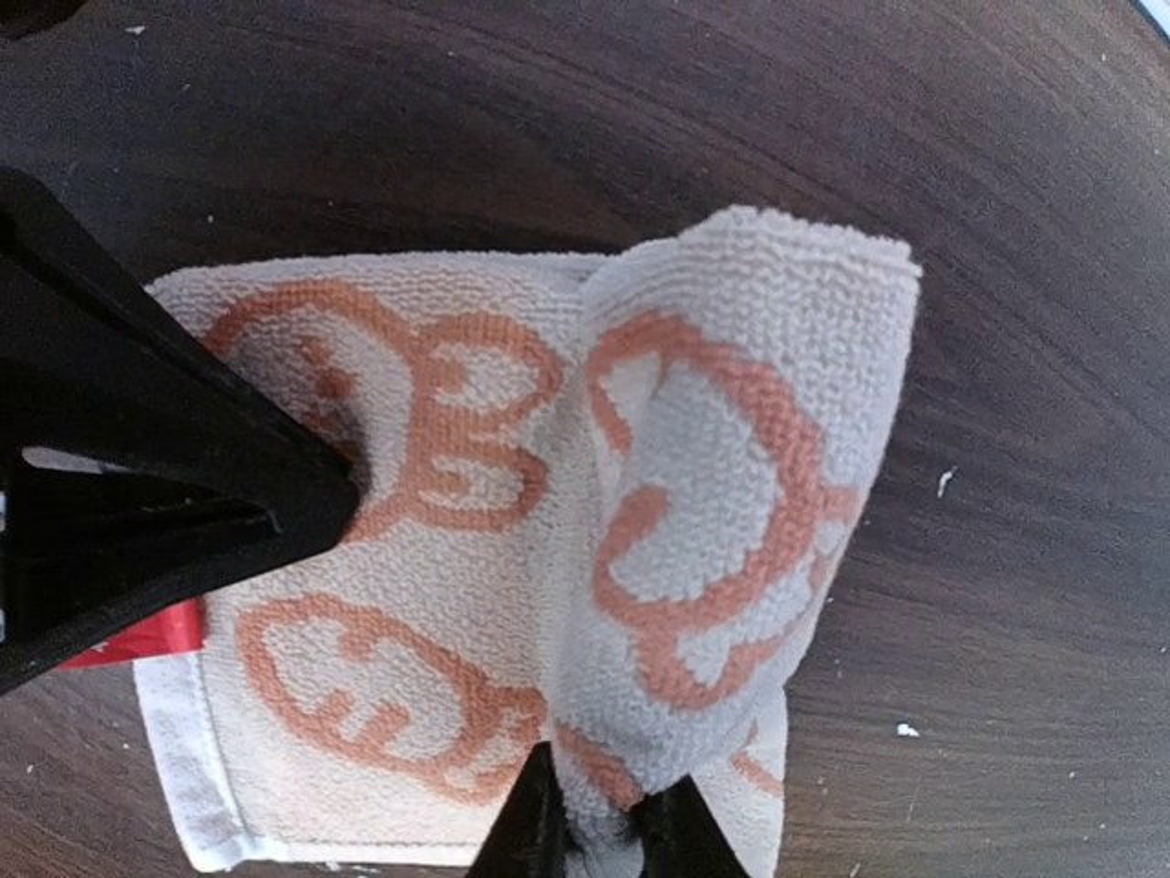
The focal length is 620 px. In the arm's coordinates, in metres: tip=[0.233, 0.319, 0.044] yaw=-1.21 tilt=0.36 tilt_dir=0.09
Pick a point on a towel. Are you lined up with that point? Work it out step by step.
Towel: at (691, 525)
Where the gripper would land: (604, 767)
Offset right in the image ≈ 0.007 m
Offset up in the image ≈ 0.048 m
Image right, in the arm's axes = (cos(yaw), sin(yaw)) = (cos(-1.21), sin(-1.21)) = (0.353, -0.936)
Image up, in the arm's axes = (-sin(yaw), cos(yaw)) = (0.936, 0.353)
Move = offset right × image right + offset up × image up = 0.007 × (0.353, -0.936) + 0.048 × (0.936, 0.353) = (0.047, 0.010) m
Target = tip + move = (0.233, 0.319) + (0.047, 0.010) = (0.280, 0.329) m
Length of the move = √(0.047² + 0.010²) = 0.048 m
Lined up (within 0.02 m)? 0.048 ≥ 0.02, so no
